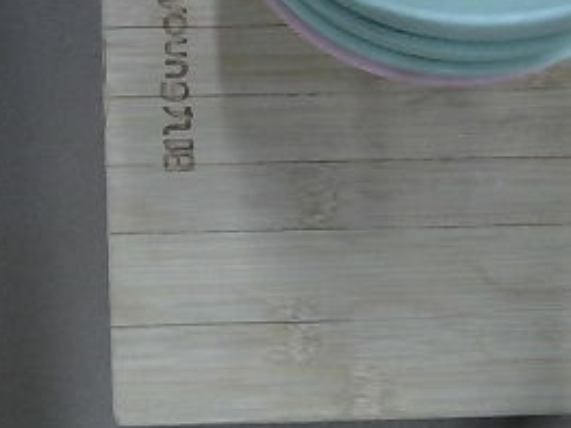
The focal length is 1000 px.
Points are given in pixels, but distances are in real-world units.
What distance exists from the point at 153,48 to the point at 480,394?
15.6cm

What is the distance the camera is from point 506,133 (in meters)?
0.33

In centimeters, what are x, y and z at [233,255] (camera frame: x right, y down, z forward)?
(-1.7, 1.3, 32.7)

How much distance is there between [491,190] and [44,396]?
164mm

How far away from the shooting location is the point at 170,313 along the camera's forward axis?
0.33 meters

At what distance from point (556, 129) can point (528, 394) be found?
0.09 meters

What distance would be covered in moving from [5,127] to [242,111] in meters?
0.08

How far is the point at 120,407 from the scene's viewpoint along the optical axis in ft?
1.07

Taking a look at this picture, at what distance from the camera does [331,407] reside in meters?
0.33

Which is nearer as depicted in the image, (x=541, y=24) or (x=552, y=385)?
(x=541, y=24)

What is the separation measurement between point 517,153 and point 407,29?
120mm

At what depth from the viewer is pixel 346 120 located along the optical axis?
32.9 centimetres

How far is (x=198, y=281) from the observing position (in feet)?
1.07

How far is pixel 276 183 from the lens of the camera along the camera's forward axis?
0.33 metres

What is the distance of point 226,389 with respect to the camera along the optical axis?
32.7 cm

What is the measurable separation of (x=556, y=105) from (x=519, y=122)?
1.3 centimetres

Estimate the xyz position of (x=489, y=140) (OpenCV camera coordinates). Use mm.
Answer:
(66, -24, 334)

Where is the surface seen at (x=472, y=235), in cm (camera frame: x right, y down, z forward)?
(6.1, 0.7, 33.4)

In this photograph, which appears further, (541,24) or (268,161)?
(268,161)

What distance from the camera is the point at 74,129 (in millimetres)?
333
